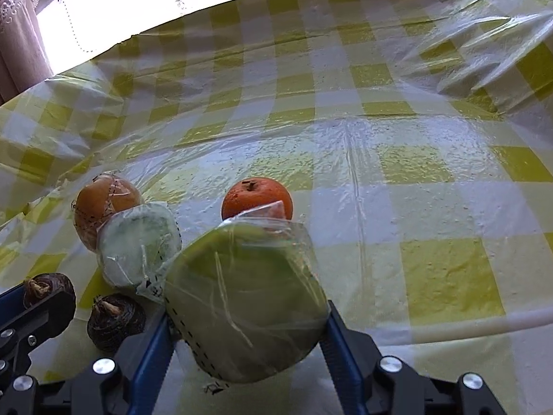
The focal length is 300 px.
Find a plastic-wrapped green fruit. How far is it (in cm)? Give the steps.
Location: (245, 299)
Endpoints: (177, 327), (313, 274)
Apparent size = sqrt((313 - 177)^2 + (327 - 274)^2) = 146 px
Actual size: about 5.3 cm
Distance = focal length * actual size / apparent size = 300 * 5.3 / 146 = 10.9 cm
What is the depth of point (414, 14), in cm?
33.7
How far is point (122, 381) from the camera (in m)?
0.072
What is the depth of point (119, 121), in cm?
48.7
